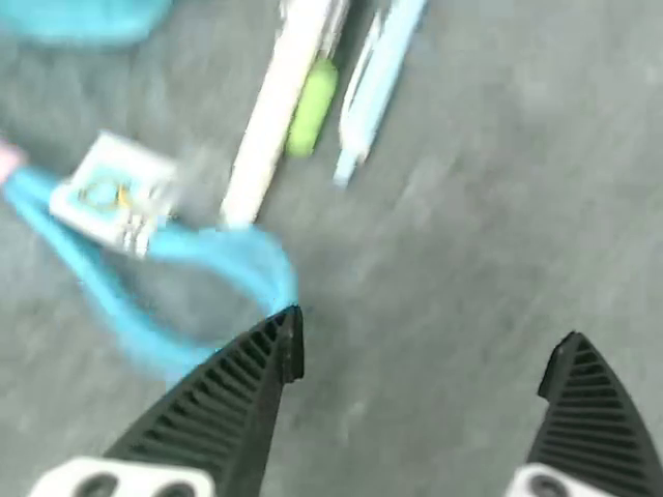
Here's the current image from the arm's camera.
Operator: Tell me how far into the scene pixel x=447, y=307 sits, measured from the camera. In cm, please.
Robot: I'd say 15.8 centimeters.
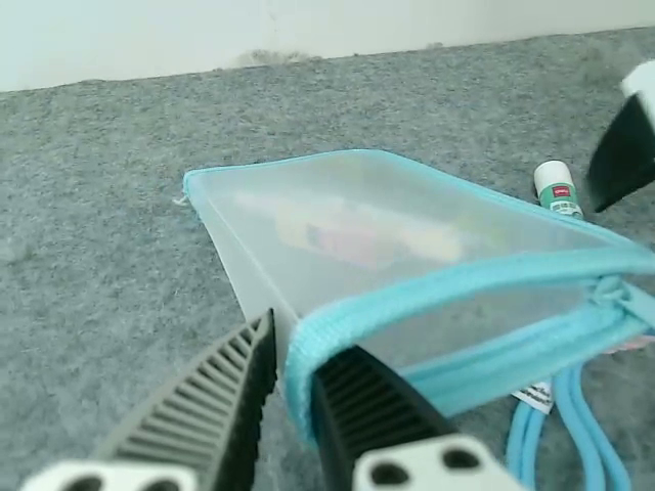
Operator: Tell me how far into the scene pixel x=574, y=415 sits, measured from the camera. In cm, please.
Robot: I'd say 19.4 centimeters.
